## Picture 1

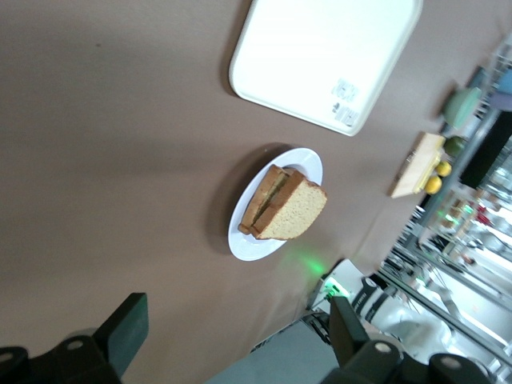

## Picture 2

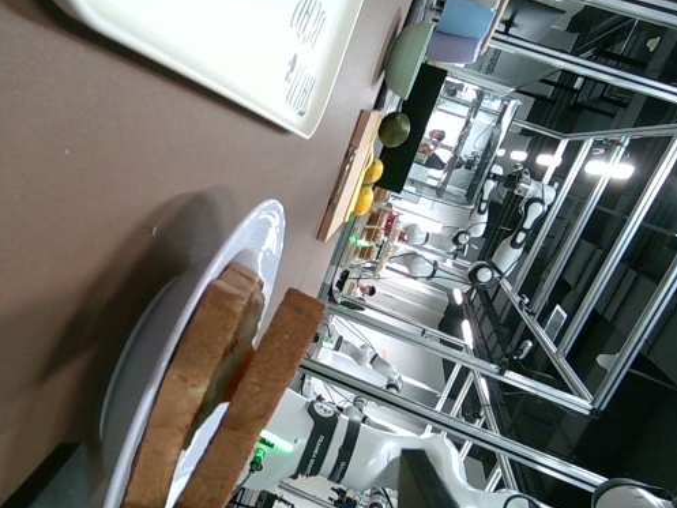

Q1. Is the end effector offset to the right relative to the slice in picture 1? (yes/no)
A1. no

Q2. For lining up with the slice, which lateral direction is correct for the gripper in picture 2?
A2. right

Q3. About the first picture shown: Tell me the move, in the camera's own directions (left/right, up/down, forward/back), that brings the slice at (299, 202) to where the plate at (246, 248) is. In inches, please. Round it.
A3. left 3, down 3, forward 2

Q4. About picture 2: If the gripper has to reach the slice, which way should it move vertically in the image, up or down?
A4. up

